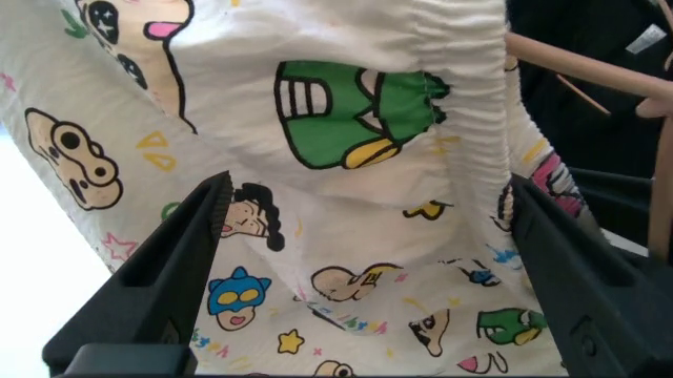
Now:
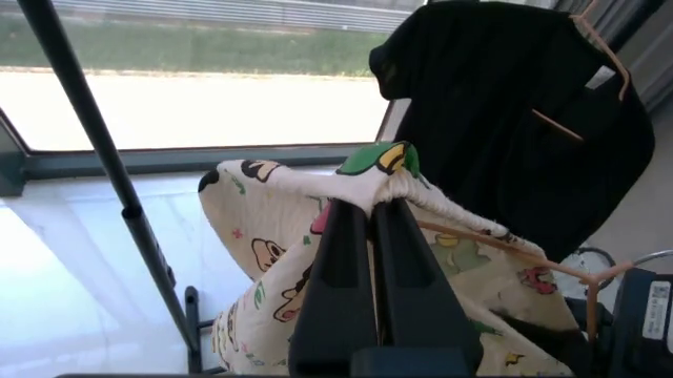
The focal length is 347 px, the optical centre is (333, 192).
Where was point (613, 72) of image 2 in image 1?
[665, 34]
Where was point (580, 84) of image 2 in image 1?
[621, 46]
